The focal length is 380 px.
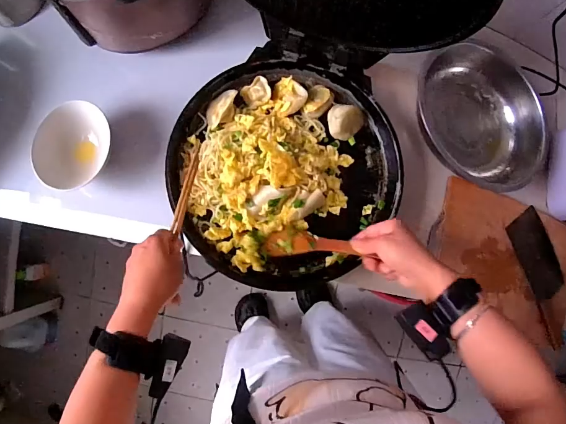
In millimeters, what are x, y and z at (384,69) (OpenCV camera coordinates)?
(178, -254, 619)

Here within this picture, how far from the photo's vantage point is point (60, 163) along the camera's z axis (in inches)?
20.26

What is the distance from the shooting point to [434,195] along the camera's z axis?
2.025 feet

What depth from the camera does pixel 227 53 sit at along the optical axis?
1.920 ft

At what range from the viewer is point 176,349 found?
0.360 metres

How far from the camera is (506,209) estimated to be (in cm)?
61.0

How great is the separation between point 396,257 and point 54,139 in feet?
1.696

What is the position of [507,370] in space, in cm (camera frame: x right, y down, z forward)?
(23.1, 14.8, 31.1)

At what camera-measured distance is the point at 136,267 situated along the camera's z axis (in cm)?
38.7

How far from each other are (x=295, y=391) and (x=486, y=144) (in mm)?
554

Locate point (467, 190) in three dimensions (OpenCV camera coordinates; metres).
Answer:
(0.321, -0.048, 0.613)

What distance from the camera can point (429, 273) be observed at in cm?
39.6

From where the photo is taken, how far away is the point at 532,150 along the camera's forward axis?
56.8 centimetres

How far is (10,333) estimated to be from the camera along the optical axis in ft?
3.300
